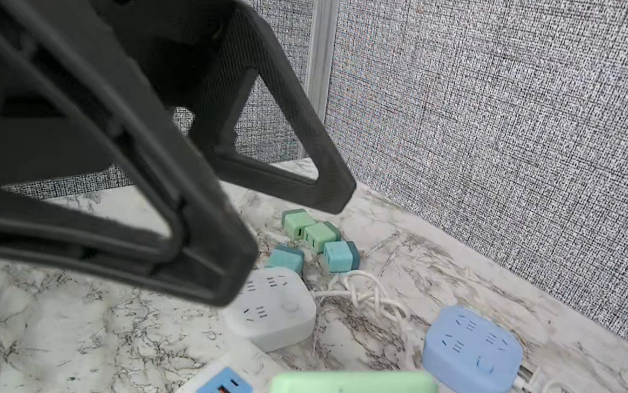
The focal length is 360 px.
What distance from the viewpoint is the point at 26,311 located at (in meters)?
0.420

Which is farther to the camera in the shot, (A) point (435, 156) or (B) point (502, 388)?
(A) point (435, 156)

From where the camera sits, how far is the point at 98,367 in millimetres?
365

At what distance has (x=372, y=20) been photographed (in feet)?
2.528

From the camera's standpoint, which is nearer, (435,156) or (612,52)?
(612,52)

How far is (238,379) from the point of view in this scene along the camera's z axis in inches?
12.75

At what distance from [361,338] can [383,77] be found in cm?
52.6

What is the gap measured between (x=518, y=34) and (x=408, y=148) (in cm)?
26.5

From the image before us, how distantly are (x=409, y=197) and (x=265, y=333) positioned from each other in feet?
1.510

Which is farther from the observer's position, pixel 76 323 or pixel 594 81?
pixel 594 81

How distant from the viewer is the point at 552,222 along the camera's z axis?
517 mm

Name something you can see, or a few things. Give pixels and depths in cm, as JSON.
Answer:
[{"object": "white socket block", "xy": [271, 313], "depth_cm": 40.5}]

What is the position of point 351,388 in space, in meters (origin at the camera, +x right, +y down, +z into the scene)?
(0.009, 0.040, 0.078)

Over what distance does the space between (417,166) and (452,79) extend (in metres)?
0.165

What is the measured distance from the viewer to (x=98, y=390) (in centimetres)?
34.4

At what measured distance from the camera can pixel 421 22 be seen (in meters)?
0.674

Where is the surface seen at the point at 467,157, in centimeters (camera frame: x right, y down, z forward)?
(27.5, -6.5, 62.4)

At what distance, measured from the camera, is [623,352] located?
0.434 metres
